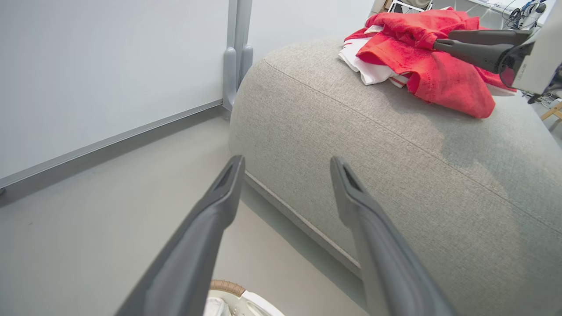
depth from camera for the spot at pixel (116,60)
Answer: 0.392 m.
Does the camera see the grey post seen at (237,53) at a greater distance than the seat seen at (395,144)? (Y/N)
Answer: Y.
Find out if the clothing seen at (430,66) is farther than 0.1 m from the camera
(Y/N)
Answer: Y.
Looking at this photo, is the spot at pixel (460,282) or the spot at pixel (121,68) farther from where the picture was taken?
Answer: The spot at pixel (121,68).
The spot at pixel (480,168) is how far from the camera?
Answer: 0.235 m.
